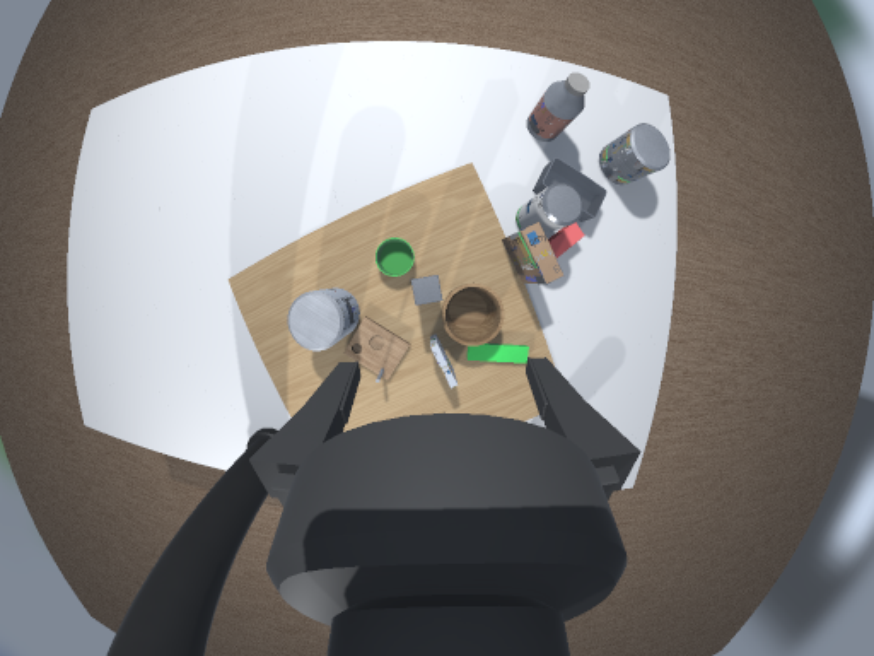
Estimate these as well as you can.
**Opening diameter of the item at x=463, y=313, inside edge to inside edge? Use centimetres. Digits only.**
7

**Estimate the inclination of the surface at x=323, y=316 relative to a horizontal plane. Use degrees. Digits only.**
0

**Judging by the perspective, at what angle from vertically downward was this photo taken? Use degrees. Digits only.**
9

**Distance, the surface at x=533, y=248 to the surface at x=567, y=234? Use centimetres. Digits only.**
11

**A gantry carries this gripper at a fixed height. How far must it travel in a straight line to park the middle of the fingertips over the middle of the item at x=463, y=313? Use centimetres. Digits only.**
6

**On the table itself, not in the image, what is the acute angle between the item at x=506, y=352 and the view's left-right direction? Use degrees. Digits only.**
4

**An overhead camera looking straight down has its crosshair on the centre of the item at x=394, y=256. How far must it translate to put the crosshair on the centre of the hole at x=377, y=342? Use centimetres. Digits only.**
13

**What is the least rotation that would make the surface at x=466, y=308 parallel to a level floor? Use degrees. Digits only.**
0

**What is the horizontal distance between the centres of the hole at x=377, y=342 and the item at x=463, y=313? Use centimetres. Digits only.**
14

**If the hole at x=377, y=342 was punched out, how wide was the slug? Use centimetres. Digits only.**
2

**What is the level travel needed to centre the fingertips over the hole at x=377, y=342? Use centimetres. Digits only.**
10

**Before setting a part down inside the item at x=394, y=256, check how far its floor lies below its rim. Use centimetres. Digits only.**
3

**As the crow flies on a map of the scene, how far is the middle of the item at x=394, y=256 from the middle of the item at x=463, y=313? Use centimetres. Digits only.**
13

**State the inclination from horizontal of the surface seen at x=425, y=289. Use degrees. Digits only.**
0

